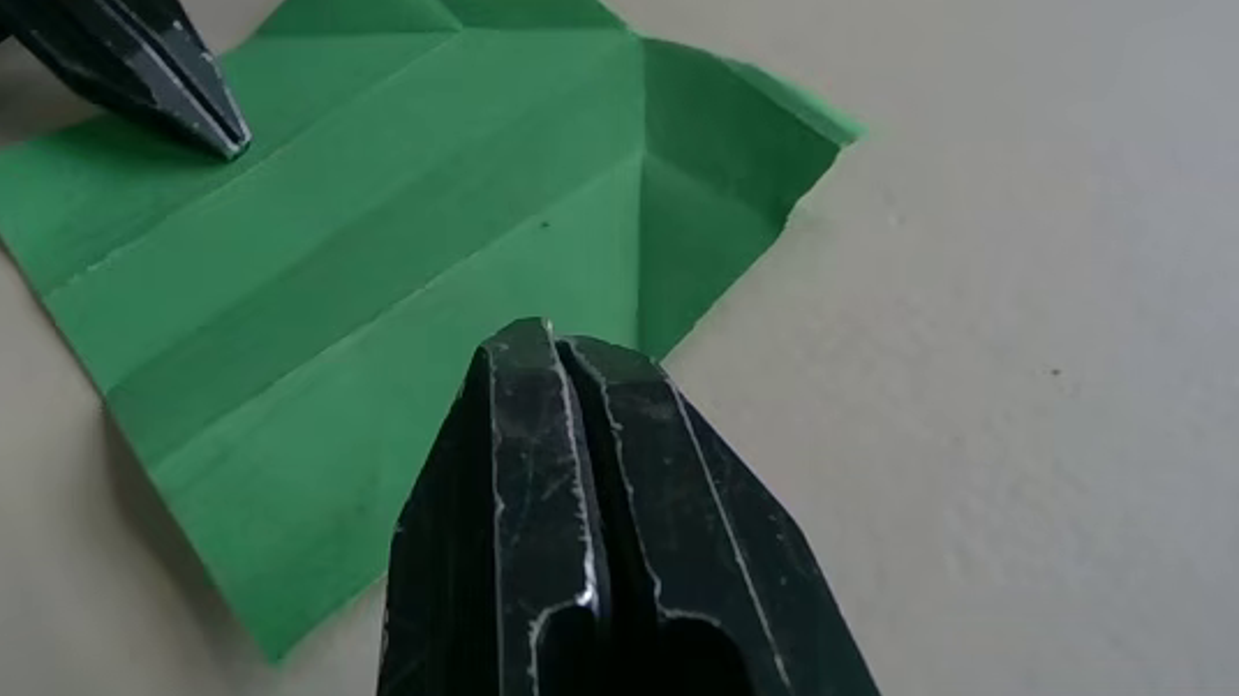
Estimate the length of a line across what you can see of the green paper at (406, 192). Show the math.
Real span ≈ 14.8 cm
Endpoints: (118, 419), (622, 23)
Apparent span = √((622 − 118)² + (419 − 23)²) = 641 px
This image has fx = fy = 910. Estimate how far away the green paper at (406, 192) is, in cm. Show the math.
Depth = focal length × real span ÷ apparent span = 910 × 14.8 ÷ 641 = 21.0 cm
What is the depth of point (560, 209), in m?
0.200
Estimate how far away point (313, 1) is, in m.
0.249
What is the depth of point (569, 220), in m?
0.198
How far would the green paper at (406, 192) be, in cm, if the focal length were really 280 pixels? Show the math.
Depth = focal length × real span ÷ apparent span = 280 × 14.8 ÷ 641 = 6.5 cm
